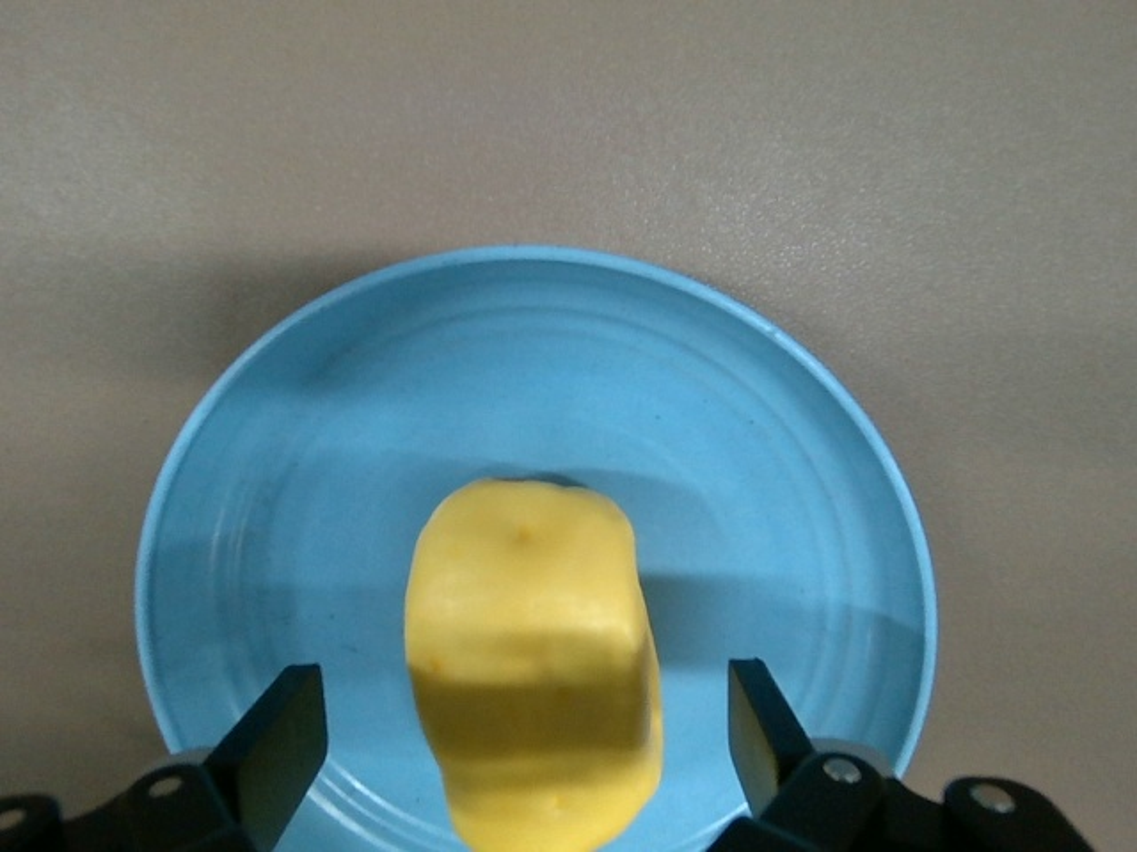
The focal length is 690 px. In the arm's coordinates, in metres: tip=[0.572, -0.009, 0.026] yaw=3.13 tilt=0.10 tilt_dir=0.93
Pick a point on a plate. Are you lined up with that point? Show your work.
Plate: pixel (606, 373)
Going straight down, the gripper lands at: (527, 678)
Offset right in the image: about 0.018 m
Offset up in the image: about 0.071 m
Image right, in the arm's axes = (cos(yaw), sin(yaw)) = (cos(3.13), sin(3.13)) = (-1.000, 0.012)
Image up, in the arm's axes = (-sin(yaw), cos(yaw)) = (-0.012, -1.000)
Move = offset right * image right + offset up * image up = 0.018 * (-1.000, 0.012) + 0.071 * (-0.012, -1.000) = (-0.019, -0.071) m
New position = tip + move = (0.572, -0.009) + (-0.019, -0.071) = (0.553, -0.080) m
Length of the move = sqrt((-0.019)^2 + (-0.071)^2) = 0.073 m
Lined up (within 0.02 m)? 0.073 >= 0.02, so no
